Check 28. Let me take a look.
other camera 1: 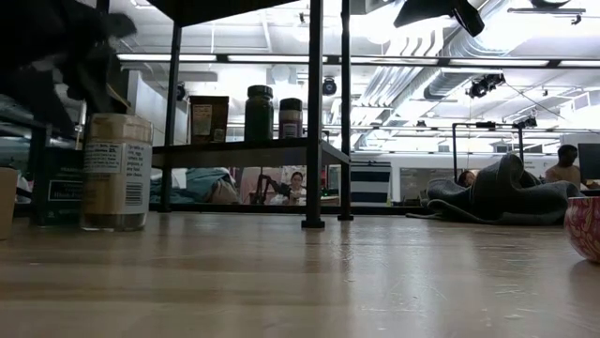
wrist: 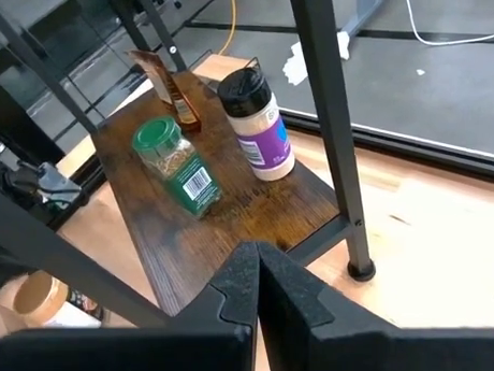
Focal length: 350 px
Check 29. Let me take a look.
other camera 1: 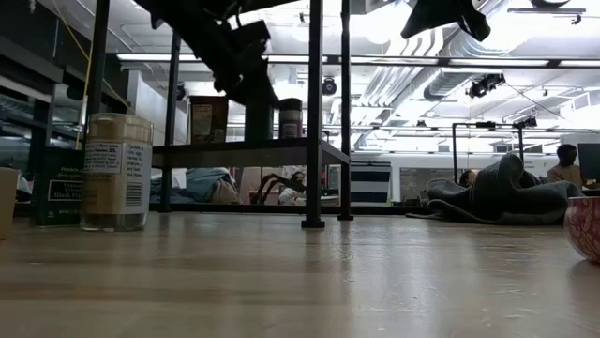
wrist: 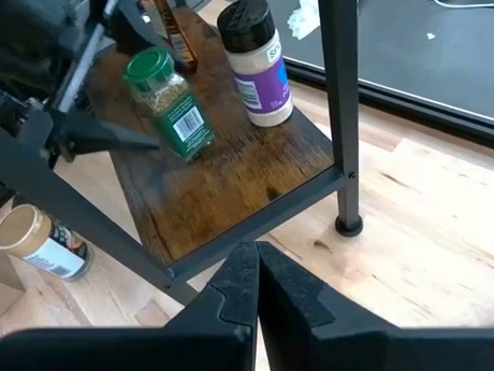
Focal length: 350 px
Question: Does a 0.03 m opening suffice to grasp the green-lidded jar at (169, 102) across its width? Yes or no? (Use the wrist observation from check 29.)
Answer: no

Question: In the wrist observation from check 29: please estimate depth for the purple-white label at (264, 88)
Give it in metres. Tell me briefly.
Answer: 0.318 m, roughly.

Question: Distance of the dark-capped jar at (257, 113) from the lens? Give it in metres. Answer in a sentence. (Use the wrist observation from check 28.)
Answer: Its depth is about 0.312 m.

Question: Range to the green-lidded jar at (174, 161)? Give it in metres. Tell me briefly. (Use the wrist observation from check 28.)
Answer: Roughly 0.331 m.

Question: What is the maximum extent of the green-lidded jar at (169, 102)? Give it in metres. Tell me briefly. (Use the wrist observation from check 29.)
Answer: Best guess, 0.109 m.

